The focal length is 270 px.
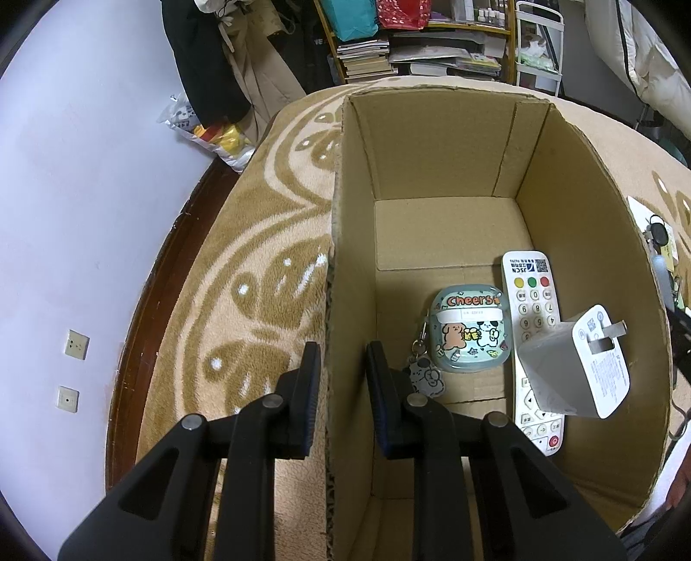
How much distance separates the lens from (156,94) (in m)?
0.618

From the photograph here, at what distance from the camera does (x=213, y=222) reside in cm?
105.4

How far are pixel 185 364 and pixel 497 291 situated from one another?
0.283 meters

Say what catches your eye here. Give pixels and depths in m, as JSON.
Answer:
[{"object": "open cardboard box", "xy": [432, 143], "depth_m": 0.162}]

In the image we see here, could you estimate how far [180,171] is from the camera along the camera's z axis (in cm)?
87.4

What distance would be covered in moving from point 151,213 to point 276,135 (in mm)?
752

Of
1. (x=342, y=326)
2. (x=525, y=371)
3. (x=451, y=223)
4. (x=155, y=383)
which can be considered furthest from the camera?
(x=155, y=383)

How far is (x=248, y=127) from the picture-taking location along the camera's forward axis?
849mm

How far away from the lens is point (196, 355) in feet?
0.758

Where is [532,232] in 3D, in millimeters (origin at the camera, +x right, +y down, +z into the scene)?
(158, -41, 178)

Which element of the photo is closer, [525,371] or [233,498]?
[233,498]

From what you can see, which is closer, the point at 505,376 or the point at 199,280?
the point at 505,376

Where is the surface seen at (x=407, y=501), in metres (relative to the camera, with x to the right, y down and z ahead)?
(0.044, 0.146, 0.128)

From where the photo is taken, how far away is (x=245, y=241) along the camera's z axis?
0.277 m

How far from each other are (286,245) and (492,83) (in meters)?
0.437

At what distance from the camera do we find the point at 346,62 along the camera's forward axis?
738 millimetres

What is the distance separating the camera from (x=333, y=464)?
6.6 centimetres

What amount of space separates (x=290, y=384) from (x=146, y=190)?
1.041 metres
